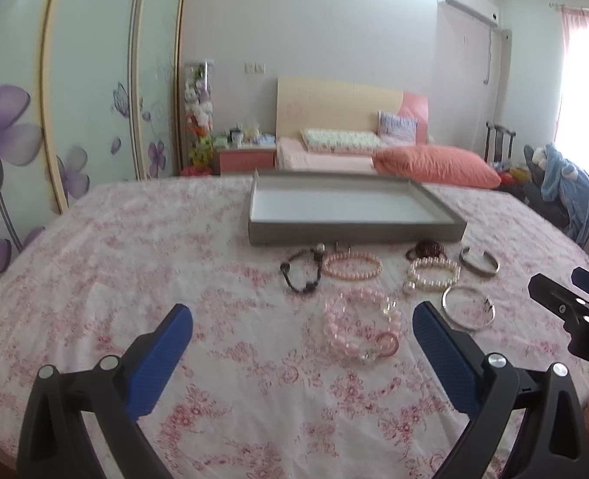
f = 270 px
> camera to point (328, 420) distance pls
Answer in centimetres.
15.3
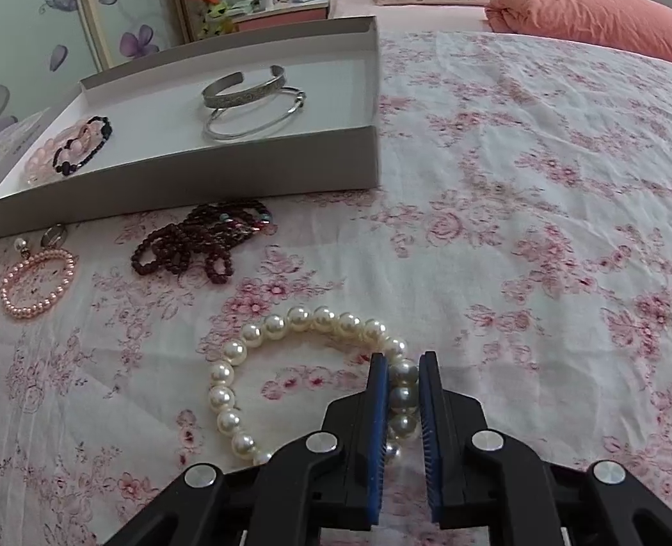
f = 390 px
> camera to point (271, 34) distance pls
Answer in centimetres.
30.7
